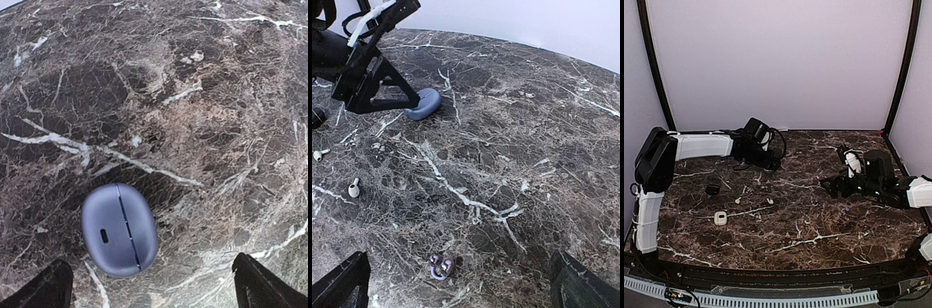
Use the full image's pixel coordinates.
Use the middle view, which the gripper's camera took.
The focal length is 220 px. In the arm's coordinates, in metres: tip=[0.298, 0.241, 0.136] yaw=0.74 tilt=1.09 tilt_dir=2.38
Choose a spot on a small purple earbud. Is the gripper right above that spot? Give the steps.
Small purple earbud: at (444, 267)
Where the gripper would land: (476, 283)
Gap right in the picture ≈ -0.030 m
Gap up in the picture ≈ 0.014 m
Picture right, in the arm's axes = (cos(yaw), sin(yaw)) = (cos(0.74), sin(0.74)) = (0.738, 0.674)
Picture up, in the arm's axes = (-sin(yaw), cos(yaw)) = (-0.674, 0.738)
Move = gap right × picture right + gap up × picture up = -0.030 × (0.738, 0.674) + 0.014 × (-0.674, 0.738) = (-0.032, -0.010) m
Goal = tip + move = (0.298, 0.241) + (-0.032, -0.010) = (0.266, 0.231) m
Length of the move = √((-0.032)² + (-0.010)²) = 0.034 m
Lined up (within 0.02 m)? 0.034 ≥ 0.02, so no
